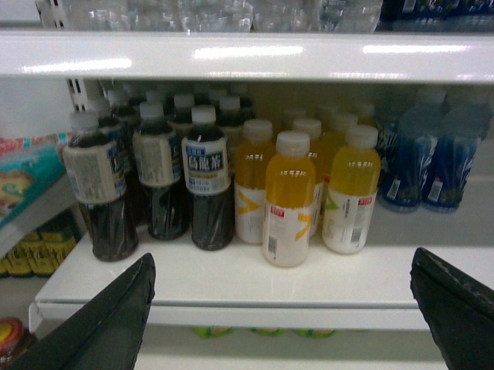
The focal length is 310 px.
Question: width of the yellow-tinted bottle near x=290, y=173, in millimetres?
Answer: 60

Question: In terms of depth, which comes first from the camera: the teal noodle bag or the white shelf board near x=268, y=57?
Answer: white shelf board

